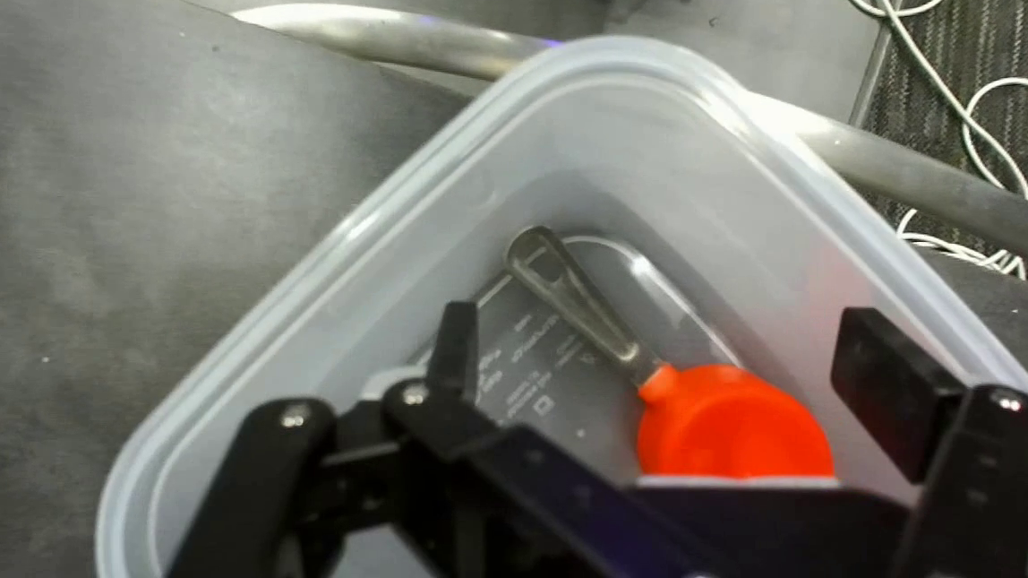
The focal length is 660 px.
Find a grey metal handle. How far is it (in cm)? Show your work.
Location: (582, 305)
Edges: (516, 237), (653, 375)
Size in the image = √((653 - 516)² + (375 - 237)²) = 194 px
Actual size ≈ 6.4 cm
Distance from the camera = focal length · actual size / size in the image = 660 · 6.4 / 194 = 21.8 cm
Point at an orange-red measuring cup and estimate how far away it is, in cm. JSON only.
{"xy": [734, 427], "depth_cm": 19.7}
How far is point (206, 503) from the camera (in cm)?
8.7
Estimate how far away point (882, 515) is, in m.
0.09
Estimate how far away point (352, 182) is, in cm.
22.7
